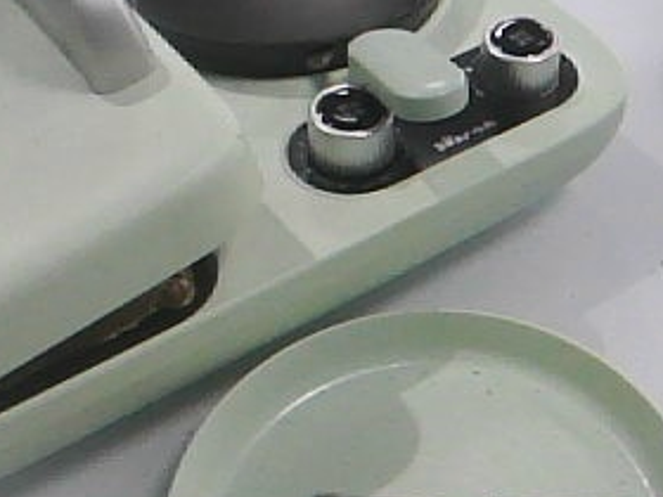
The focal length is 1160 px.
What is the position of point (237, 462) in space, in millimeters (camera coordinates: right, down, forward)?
(-34, 78, 425)

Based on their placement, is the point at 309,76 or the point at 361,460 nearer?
the point at 361,460

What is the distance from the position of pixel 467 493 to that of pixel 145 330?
0.128 meters

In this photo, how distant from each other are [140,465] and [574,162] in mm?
213

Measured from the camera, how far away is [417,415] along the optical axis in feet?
1.442

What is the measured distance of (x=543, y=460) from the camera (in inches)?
16.67

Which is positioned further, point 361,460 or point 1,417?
point 361,460

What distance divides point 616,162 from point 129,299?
10.25 inches

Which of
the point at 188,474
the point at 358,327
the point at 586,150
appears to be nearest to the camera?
the point at 188,474

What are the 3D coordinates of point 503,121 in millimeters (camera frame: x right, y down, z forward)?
(70, -52, 473)

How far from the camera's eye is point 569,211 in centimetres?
51.8

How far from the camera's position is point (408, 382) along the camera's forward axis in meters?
0.450

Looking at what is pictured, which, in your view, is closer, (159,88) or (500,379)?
(159,88)

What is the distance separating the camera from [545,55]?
0.471 meters

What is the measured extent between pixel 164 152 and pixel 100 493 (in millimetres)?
132

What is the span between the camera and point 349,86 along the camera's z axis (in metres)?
0.458

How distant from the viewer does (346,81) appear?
493 mm

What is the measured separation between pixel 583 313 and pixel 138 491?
0.191 metres

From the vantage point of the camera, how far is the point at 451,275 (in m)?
0.495

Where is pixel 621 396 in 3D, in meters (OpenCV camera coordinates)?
(0.109, 0.055, 0.426)

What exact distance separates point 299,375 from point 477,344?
0.233 ft

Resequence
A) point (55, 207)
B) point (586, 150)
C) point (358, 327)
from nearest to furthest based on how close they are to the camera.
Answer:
point (55, 207) < point (358, 327) < point (586, 150)

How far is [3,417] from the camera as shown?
38.0 centimetres
